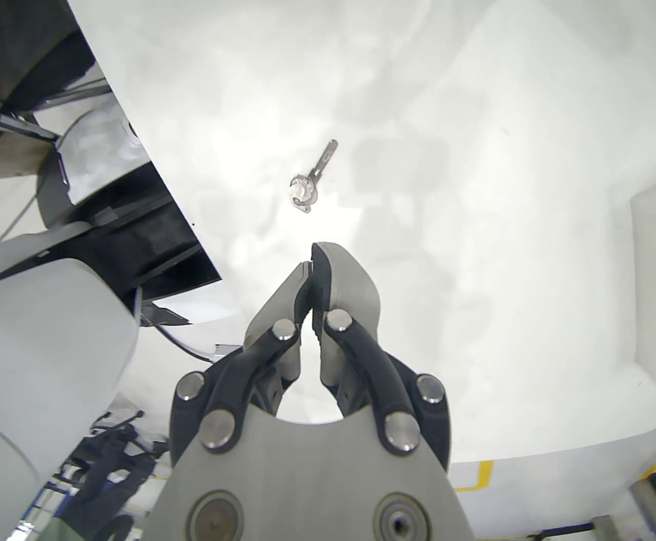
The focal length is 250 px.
Let me know the depth of the key at [305, 190]. Measure in centimeters. A rough figure will do.
21
Does the gap between the lens and the point at [127, 113] exceed 11 centimeters?
yes
Do you think the point at [386, 245] or the point at [374, 377] is closer to the camera?
point at [374, 377]
The point at [251, 245] is it farther from camera than the point at [221, 420]?
yes
